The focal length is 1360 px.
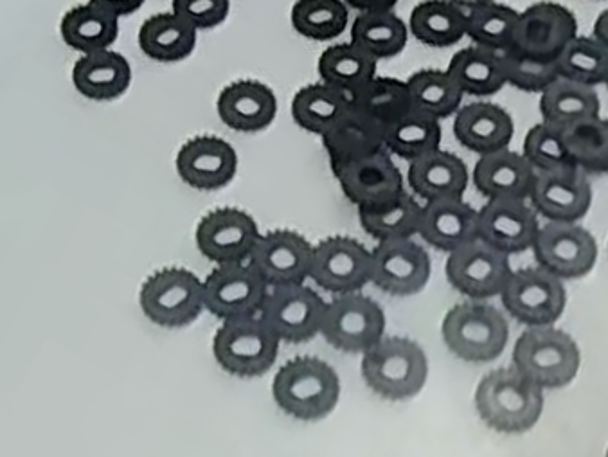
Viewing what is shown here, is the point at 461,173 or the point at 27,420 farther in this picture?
the point at 461,173

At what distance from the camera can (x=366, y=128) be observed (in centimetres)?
24.9

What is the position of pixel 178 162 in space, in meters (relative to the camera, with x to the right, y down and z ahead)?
(-0.022, -0.012, 0.245)

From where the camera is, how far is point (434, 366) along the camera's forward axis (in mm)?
226

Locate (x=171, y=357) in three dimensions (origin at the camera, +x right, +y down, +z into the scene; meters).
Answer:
(-0.022, 0.021, 0.226)

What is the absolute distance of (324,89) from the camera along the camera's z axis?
254 millimetres

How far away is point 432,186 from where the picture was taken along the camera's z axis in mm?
244

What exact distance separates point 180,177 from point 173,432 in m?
0.049

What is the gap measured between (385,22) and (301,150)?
3.4cm

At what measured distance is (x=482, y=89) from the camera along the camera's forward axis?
0.255 metres

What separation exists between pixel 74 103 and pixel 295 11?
46 millimetres

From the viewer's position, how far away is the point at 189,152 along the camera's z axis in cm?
24.6

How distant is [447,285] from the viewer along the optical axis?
23.4 centimetres

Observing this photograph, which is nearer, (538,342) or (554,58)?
(538,342)

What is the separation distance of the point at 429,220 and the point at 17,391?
77 millimetres

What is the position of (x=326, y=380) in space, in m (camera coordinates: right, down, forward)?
(0.004, 0.025, 0.224)

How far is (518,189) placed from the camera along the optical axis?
244 millimetres

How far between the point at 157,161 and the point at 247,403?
0.165 feet

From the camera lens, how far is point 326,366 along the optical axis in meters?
0.226
